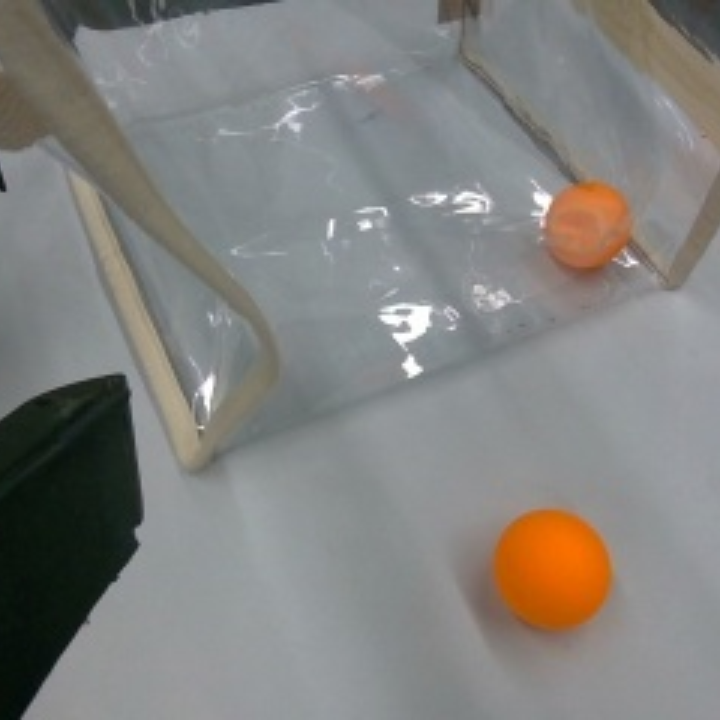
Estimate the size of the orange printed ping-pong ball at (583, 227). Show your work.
Actual span ≈ 4.0 cm
Opposite edges: (554, 257), (617, 193)
Span in the image = √((617 - 554)² + (257 - 193)²) = 90 px
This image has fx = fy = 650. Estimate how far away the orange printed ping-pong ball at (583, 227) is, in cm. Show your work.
Depth = focal length · actual span / span in the image = 650 · 4.0 / 90 = 28.9 cm
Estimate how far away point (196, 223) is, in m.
0.32
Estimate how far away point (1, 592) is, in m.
0.06
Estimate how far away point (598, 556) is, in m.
0.21
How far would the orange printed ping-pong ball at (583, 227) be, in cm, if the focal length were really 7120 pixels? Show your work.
Depth = focal length · actual span / span in the image = 7120 · 4.0 / 90 = 316.4 cm
